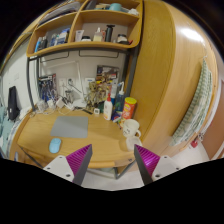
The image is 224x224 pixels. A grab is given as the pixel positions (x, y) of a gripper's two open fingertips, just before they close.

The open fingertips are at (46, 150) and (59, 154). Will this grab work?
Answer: No

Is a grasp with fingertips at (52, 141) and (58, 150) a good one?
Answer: No

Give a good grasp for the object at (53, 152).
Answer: [[49, 144], [61, 146]]

